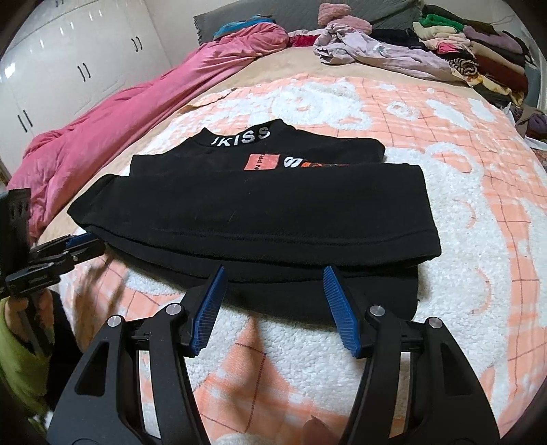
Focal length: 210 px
Q: State how much farther from the camera the spot at pixel <208, 381> is than the spot at pixel <361, 340>. Tell me briefly.
A: 6.0 cm more distance.
Q: State how much farther from the camera the pink quilt at pixel <113, 126> is than the spot at pixel <247, 378>. Tell me briefly.
A: 39.7 cm more distance.
Q: State how much farther from the camera the spot at pixel <133, 140> is than the spot at pixel <303, 383>. Tell me briefly.
A: 45.5 cm more distance.
Q: Where along the depth axis is the spot at pixel <315, 218>, counting from the camera? Tell me briefly.
A: Depth: 14.4 cm.
Q: What is the true 3D distance from the spot at pixel <361, 340> to the pink quilt at pixel <113, 126>? Tell me briefly.
A: roughly 81.7 cm
